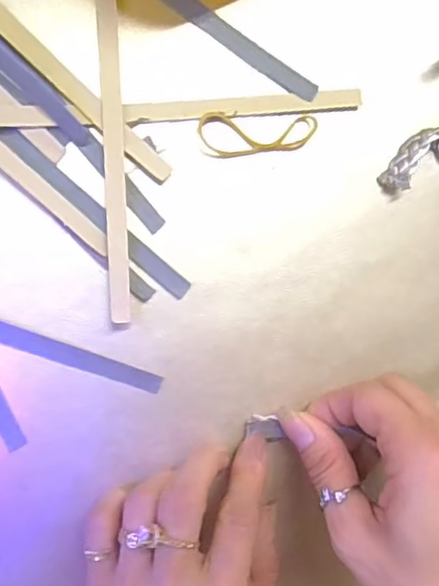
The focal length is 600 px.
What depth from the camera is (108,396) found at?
0.270 m

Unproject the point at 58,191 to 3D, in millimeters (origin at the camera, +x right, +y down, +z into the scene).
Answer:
(-70, -44, 263)

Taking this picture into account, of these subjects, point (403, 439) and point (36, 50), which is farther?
point (36, 50)

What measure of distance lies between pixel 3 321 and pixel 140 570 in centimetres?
12.2

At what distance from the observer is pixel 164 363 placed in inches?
10.72

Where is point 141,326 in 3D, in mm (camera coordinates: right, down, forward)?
(-36, 15, 271)

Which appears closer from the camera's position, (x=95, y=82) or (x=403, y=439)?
(x=403, y=439)

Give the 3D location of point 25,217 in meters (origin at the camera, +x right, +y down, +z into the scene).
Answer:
(-0.086, -0.033, 0.264)

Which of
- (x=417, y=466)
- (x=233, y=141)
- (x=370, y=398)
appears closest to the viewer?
(x=417, y=466)

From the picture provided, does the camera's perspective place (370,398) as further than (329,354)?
No

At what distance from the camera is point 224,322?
277 millimetres

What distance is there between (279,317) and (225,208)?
0.056m

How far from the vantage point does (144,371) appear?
271 mm

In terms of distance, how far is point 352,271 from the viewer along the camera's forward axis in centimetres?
29.0

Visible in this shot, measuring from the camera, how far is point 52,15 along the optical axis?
26.8cm

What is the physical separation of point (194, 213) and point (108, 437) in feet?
0.362

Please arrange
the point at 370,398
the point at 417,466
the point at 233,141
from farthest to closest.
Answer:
the point at 233,141 → the point at 370,398 → the point at 417,466

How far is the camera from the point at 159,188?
27.4 cm

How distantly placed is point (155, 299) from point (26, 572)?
0.138 metres

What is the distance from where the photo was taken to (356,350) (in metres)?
0.289

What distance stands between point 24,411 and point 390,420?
15.7 cm

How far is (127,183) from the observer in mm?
269

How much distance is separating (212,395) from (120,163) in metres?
0.112
